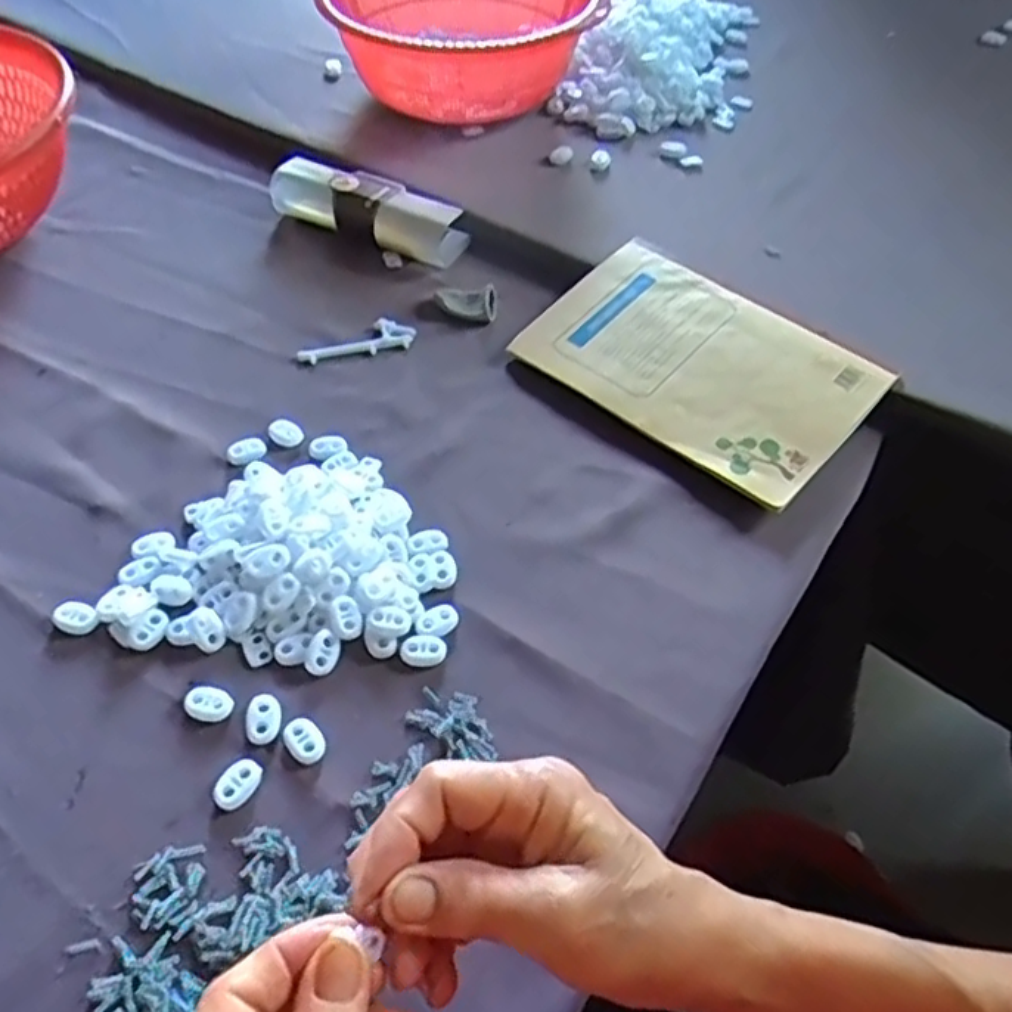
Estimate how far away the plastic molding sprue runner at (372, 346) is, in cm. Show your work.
Endpoints: (295, 355), (416, 332)
Real size ≈ 8.3 cm
Apparent size = √((416 − 295)² + (355 − 332)²) = 123 px
Focal length ≈ 850 px
Depth = focal length × real size ÷ apparent size = 850 × 8.3 ÷ 123 = 57.4 cm
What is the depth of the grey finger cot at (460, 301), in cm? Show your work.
Endpoints: (432, 299), (496, 294)
Real size ≈ 4.5 cm
Apparent size = √((496 − 432)² + (299 − 294)²) = 64 px
Depth = focal length × real size ÷ apparent size = 850 × 4.5 ÷ 64 = 59.8 cm
